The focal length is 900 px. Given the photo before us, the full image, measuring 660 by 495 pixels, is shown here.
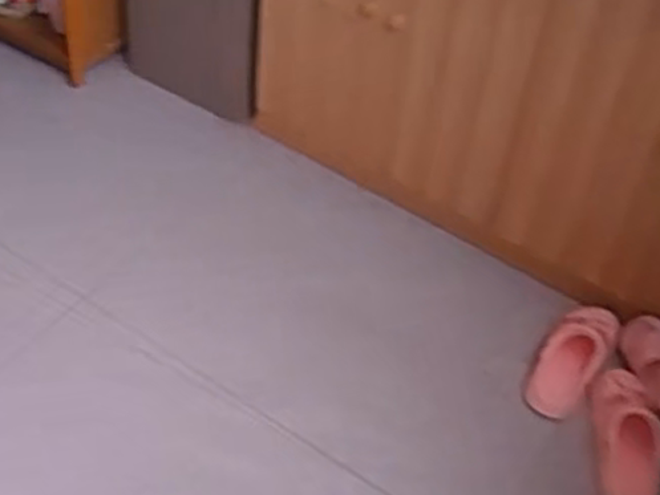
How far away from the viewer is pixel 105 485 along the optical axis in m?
1.445

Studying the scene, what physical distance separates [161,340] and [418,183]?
0.593 meters

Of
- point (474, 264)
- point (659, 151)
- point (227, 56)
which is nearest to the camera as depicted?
point (659, 151)

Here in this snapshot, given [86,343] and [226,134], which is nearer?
[86,343]

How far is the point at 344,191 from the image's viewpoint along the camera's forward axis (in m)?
1.887

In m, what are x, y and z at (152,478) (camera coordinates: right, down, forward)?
(-0.283, 0.364, 1.464)

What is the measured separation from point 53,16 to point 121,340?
0.837 meters

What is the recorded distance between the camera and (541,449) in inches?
60.09

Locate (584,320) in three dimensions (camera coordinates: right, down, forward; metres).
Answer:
(0.455, 0.128, 1.618)

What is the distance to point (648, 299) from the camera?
1.595 meters

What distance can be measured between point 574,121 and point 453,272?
388 mm

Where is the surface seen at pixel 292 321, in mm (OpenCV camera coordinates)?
(-69, 135, 1677)

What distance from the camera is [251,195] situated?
6.097 ft

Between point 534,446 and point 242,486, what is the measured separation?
488 millimetres

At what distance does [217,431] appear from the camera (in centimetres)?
153.2

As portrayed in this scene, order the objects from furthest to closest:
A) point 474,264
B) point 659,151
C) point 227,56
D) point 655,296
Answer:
point 227,56, point 474,264, point 655,296, point 659,151

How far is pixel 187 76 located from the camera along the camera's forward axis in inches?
79.29

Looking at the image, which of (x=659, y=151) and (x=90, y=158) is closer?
(x=659, y=151)

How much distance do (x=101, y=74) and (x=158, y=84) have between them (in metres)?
0.134

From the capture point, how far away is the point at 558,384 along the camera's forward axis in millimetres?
1565

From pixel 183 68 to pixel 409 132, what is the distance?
22.78 inches

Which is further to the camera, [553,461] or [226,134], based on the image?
[226,134]

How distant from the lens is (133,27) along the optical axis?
2.027 metres
